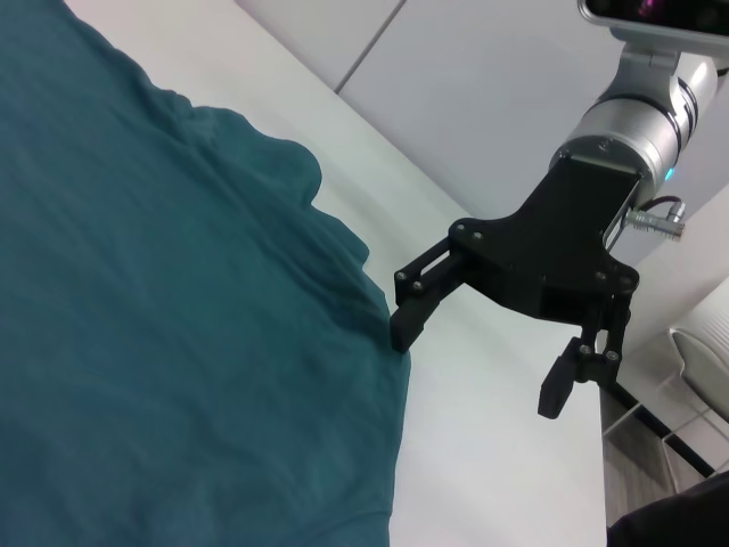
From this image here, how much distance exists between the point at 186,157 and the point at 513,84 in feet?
1.342

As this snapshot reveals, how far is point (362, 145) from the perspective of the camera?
717mm

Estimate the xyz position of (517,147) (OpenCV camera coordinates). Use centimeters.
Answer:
(17.3, -14.1, 74.9)

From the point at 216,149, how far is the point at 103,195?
0.366 ft

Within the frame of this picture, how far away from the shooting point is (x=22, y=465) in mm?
235

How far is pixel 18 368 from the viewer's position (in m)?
0.261

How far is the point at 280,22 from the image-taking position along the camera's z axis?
2.555 feet

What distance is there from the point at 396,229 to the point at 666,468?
2029 mm

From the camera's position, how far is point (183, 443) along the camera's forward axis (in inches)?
11.18

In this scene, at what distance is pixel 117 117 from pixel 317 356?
0.197m

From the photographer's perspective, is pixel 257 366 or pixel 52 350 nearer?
pixel 52 350

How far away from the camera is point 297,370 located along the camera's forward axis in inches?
14.43

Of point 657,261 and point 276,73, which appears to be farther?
point 657,261

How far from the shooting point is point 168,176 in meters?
0.422

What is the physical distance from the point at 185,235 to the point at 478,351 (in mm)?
251

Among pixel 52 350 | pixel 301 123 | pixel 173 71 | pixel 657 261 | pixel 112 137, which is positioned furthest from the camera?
pixel 657 261

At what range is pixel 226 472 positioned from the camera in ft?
0.937

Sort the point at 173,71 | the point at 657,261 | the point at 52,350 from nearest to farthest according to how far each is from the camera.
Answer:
the point at 52,350 → the point at 173,71 → the point at 657,261

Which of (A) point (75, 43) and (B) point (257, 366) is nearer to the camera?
(B) point (257, 366)

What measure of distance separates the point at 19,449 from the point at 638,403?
7.772 feet

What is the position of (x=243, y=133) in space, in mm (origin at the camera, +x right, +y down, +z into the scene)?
(-83, -105, 506)

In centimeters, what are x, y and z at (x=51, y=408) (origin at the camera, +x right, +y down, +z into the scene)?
(-11.2, 4.8, 25.7)

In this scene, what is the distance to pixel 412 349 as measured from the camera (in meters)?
0.468
